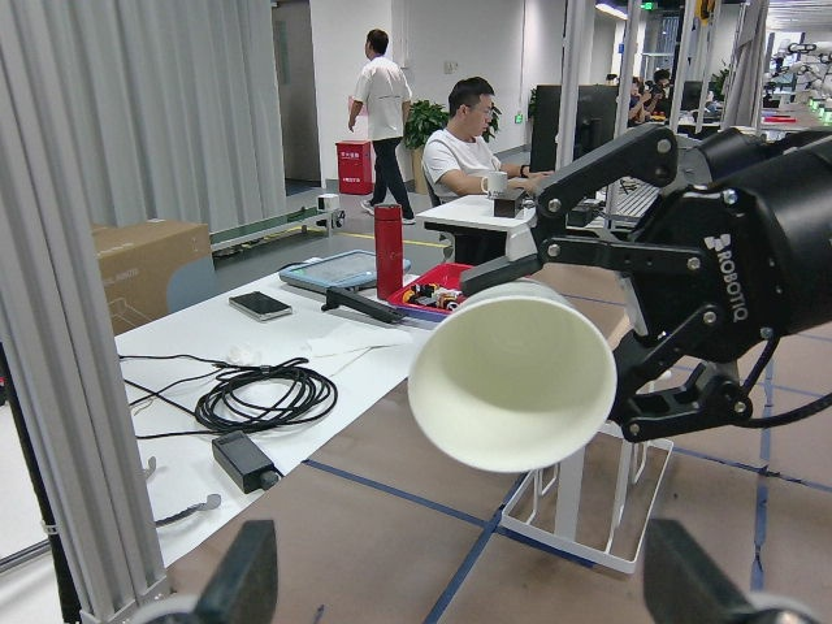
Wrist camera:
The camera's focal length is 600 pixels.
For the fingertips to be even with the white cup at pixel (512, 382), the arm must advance 103mm.
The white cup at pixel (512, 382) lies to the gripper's right.
